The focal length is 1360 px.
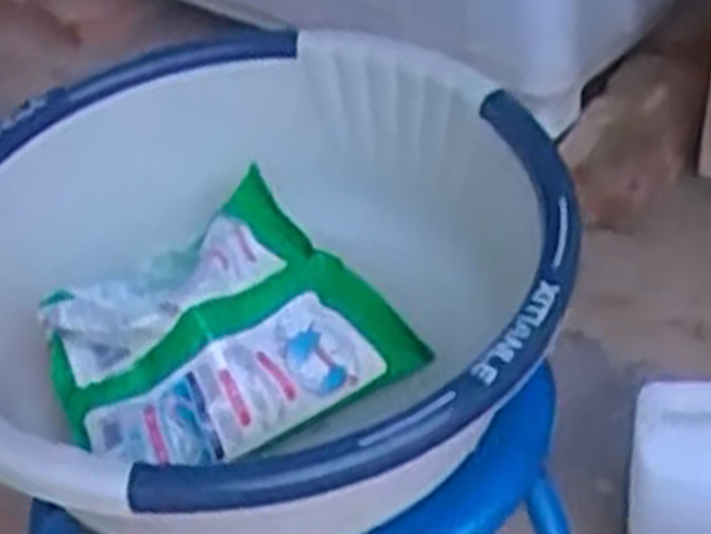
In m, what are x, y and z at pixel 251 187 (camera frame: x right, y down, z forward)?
(-0.065, -0.049, 0.852)

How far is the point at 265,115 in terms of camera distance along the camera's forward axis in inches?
34.06

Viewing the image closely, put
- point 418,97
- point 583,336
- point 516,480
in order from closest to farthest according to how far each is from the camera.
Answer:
1. point 516,480
2. point 418,97
3. point 583,336

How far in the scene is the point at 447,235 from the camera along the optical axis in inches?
32.19

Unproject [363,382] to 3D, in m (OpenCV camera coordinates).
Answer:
(0.005, 0.064, 0.766)

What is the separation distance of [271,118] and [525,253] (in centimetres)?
19.6

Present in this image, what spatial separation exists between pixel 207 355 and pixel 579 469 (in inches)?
24.09

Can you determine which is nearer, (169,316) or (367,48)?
(169,316)

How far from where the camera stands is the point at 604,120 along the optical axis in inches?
59.29

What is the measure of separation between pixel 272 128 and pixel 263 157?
0.068 ft

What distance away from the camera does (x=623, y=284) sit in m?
1.358

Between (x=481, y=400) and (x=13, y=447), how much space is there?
0.681 feet

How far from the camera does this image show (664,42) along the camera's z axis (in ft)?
4.731

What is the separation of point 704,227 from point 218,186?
0.674 m

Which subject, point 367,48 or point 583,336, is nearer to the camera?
point 367,48

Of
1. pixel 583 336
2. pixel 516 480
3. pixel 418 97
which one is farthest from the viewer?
pixel 583 336

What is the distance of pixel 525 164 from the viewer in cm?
75.3

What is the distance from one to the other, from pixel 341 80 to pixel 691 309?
1.987 feet

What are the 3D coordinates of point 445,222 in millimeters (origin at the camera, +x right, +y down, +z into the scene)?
(54, -27, 816)

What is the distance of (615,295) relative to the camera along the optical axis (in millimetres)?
1343

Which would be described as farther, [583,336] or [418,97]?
[583,336]

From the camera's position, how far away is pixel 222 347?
2.380ft

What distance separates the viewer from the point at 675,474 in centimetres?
100.8
